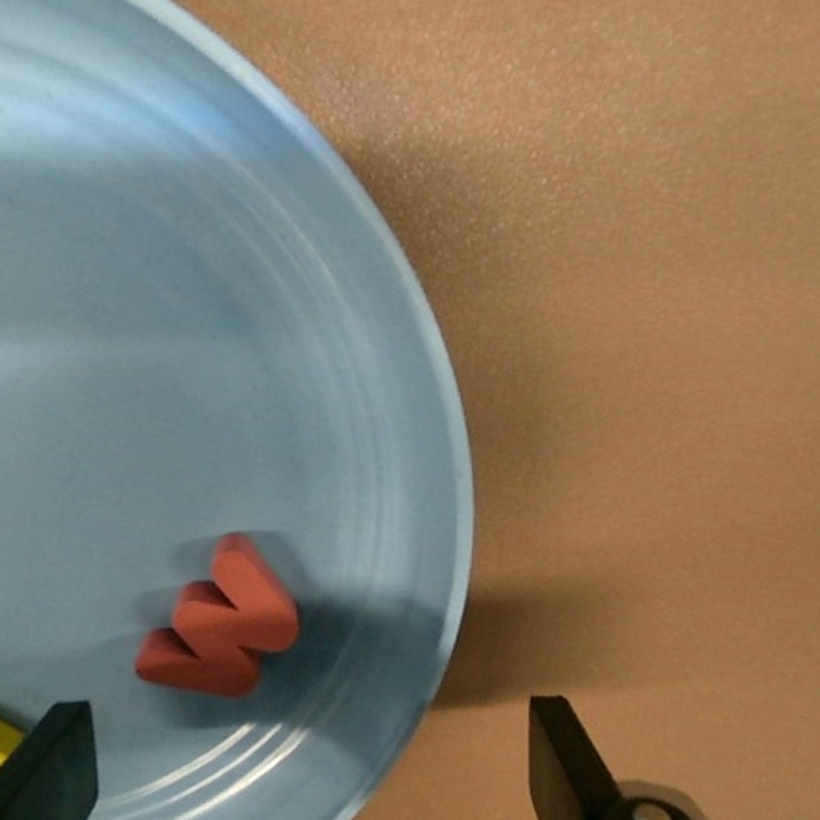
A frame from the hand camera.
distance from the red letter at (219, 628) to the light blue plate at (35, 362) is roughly 6.3 cm
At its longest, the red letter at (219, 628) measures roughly 3.3 cm.
